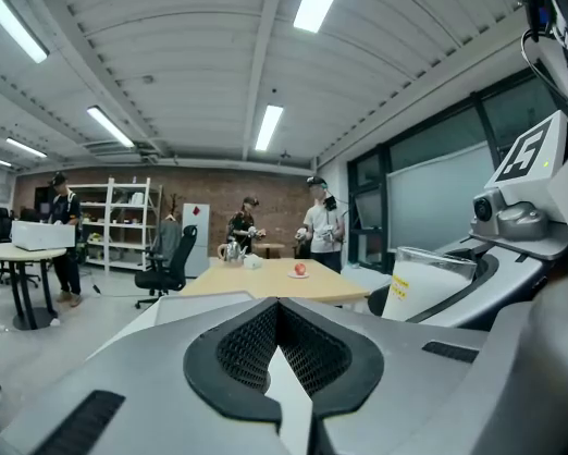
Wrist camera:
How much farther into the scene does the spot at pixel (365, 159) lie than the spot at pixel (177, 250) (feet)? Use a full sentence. The spot at pixel (365, 159) sits deeper in the scene than the spot at pixel (177, 250), by 3.3 feet.
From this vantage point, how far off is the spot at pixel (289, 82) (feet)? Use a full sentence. The z-distance from the camera to the spot at pixel (289, 82) is 5.1 feet.
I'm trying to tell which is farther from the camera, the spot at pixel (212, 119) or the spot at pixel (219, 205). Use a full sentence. In terms of distance to the camera, between the spot at pixel (212, 119) and the spot at pixel (219, 205) the larger belongs to the spot at pixel (219, 205).
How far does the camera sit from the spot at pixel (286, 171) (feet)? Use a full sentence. The spot at pixel (286, 171) appears at a camera distance of 12.3 feet.
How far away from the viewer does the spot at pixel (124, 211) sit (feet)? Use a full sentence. The camera sees the spot at pixel (124, 211) at a depth of 8.9 feet.
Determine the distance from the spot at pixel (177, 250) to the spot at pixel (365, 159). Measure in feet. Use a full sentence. The segment joining the spot at pixel (177, 250) and the spot at pixel (365, 159) has a length of 11.3 feet.
